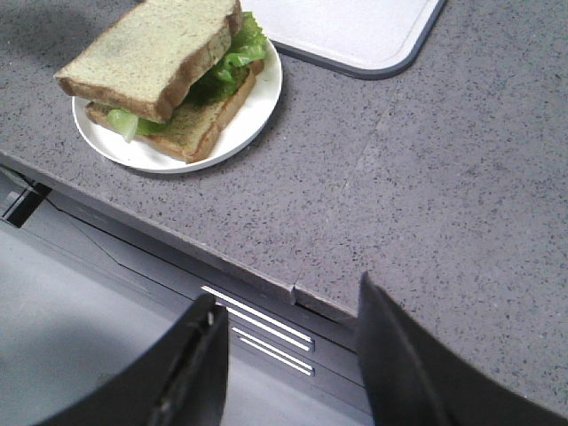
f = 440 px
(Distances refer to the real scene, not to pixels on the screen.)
[INFO] straight-line distance the spot at 273,406 to the spot at 51,36: 37.6 in.
[INFO] straight-line distance the spot at 39,396 to the spot at 394,208: 46.6 in.
[INFO] straight-line distance the spot at 81,185 to the spot at 47,168: 1.5 in.
[INFO] depth to the spot at 39,396: 44.8 in.
[INFO] the spot at 282,33 distance from lens: 16.7 in.
